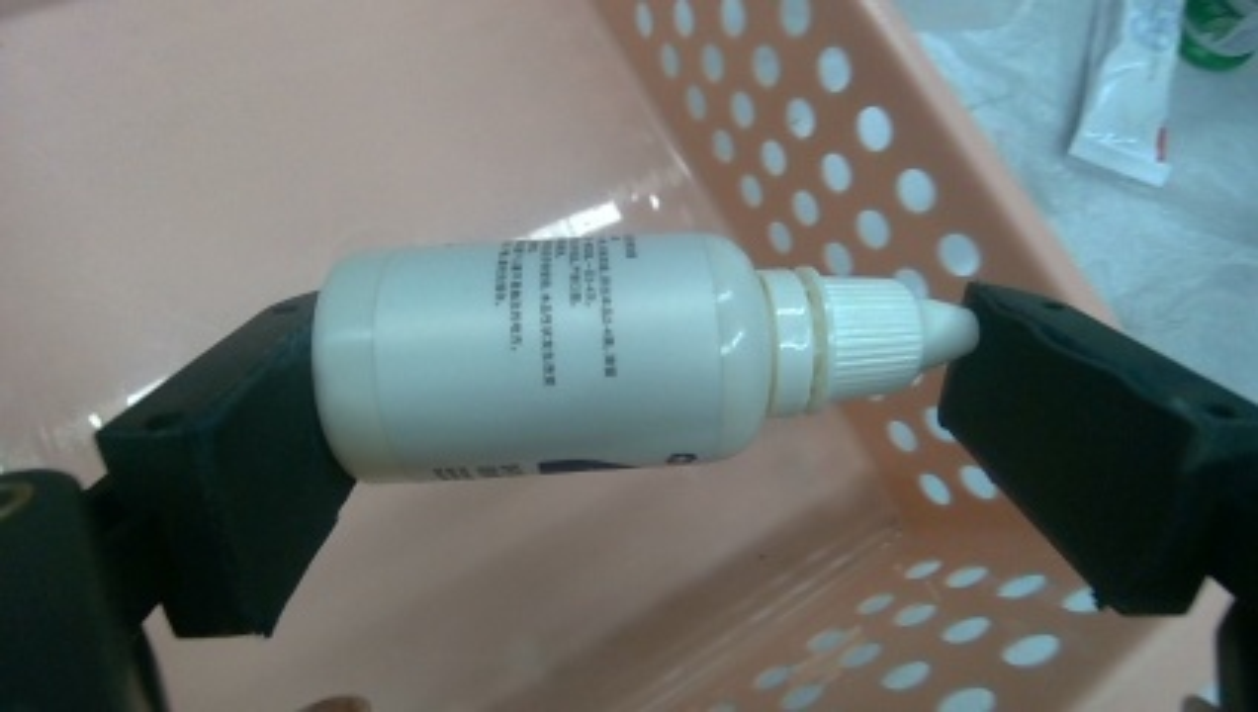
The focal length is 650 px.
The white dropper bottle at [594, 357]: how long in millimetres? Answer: 77
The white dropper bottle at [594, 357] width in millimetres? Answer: 28
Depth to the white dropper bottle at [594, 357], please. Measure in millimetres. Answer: 68
